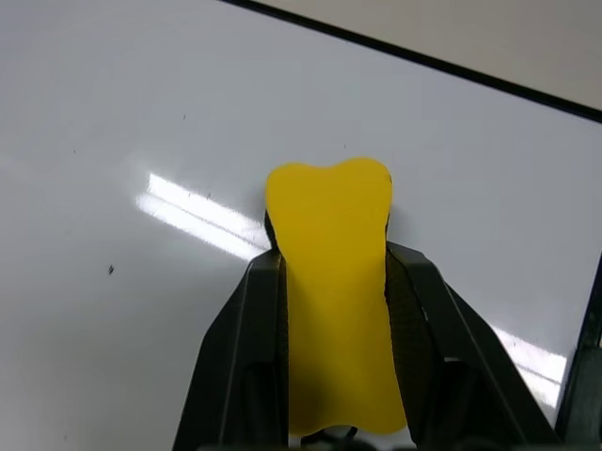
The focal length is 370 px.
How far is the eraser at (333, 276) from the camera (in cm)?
9.5
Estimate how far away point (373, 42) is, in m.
0.141
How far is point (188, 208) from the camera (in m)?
0.126
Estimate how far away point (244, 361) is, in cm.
6.2
